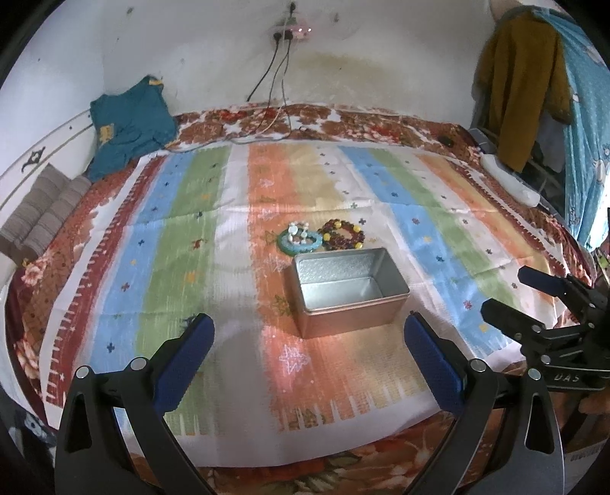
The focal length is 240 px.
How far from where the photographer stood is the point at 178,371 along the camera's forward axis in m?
0.073

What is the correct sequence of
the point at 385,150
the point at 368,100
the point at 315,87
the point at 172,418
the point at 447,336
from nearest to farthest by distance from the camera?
the point at 172,418 → the point at 447,336 → the point at 385,150 → the point at 315,87 → the point at 368,100

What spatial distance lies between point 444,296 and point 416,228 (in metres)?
0.185

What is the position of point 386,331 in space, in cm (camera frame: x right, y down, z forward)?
(11.1, 11.5, 30.9)

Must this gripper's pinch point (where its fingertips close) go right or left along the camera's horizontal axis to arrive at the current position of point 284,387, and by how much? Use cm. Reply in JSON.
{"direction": "left", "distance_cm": 2.9}

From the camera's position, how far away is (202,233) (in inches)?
16.34

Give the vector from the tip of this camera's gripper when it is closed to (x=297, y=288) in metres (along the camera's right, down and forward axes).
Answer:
(-0.014, 0.011, 0.156)

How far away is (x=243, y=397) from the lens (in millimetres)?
222

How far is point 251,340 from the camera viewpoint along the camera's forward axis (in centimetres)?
27.4

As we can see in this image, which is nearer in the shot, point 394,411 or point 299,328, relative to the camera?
point 394,411

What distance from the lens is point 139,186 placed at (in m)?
0.527

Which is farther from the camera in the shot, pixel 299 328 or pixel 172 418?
pixel 299 328

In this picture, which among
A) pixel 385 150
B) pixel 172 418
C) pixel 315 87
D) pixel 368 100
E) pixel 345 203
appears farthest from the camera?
pixel 368 100

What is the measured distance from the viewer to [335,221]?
0.460 metres

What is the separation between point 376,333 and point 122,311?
0.389 meters

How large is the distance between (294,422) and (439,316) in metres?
0.258

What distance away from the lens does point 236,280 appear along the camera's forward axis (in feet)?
1.135

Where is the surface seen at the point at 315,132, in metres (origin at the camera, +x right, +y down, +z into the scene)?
(0.025, -0.478, 0.861)

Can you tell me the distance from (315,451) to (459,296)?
350 millimetres

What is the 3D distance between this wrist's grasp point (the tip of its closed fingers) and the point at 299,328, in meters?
0.187

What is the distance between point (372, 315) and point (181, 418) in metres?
0.272

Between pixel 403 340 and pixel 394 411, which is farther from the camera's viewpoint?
pixel 403 340

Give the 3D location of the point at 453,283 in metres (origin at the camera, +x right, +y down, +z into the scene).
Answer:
(0.275, 0.062, 0.384)

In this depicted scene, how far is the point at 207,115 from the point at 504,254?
1.237 metres

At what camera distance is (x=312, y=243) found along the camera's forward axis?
0.434m

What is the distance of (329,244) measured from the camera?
429 mm

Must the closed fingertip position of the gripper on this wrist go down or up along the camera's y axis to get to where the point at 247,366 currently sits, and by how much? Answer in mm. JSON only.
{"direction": "down", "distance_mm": 104}
